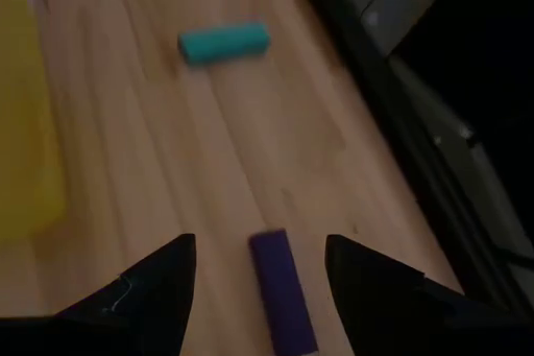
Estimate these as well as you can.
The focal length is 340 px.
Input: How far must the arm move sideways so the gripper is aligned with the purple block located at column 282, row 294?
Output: 21 mm to the right
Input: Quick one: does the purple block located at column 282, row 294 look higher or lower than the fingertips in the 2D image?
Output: Lower
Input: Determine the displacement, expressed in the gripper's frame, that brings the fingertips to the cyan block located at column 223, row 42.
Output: 16 mm to the left, 71 mm up and 207 mm forward
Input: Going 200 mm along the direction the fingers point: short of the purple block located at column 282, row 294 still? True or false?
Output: False
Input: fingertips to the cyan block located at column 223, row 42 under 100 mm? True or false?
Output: False
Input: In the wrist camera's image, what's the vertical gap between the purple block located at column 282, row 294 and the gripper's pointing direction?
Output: 78 mm down
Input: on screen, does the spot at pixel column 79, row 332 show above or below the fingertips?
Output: Below
